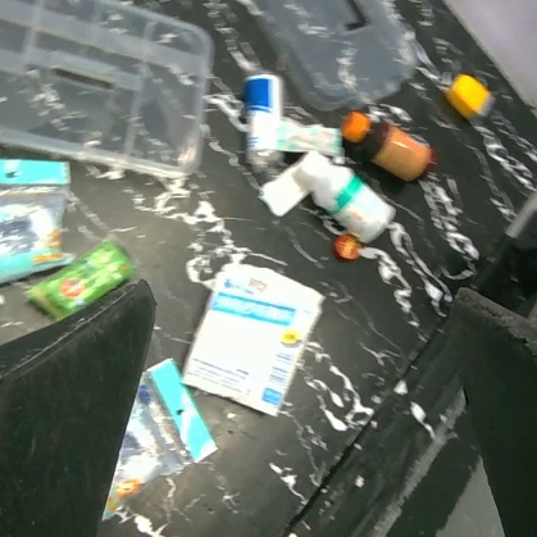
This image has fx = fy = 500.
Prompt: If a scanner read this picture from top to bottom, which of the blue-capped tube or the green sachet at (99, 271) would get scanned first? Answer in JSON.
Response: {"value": "the blue-capped tube"}

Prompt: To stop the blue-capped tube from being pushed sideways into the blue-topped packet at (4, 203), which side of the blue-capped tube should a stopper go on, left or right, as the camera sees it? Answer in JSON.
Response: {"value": "left"}

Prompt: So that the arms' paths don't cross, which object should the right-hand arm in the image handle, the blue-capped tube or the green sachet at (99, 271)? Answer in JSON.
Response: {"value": "the blue-capped tube"}

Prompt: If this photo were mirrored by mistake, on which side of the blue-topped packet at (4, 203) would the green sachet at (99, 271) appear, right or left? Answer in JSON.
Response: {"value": "left"}

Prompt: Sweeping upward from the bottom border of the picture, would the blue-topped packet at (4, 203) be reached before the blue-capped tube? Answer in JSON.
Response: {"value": "yes"}

